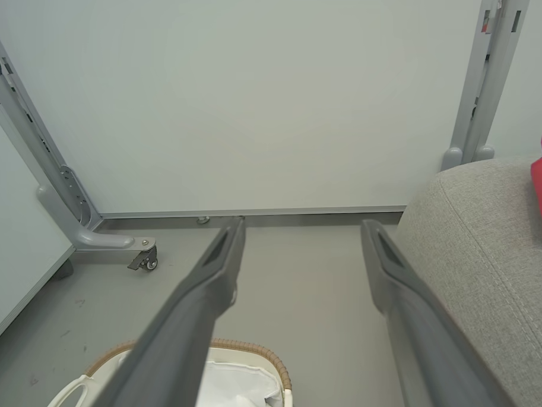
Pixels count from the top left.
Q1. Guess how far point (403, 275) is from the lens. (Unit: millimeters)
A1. 78

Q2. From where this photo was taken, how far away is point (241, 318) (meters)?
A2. 0.618

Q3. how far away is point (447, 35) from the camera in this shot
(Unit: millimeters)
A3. 504

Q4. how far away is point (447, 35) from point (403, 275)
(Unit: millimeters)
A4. 611

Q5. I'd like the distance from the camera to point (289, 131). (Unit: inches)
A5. 25.8

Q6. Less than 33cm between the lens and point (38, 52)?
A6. no

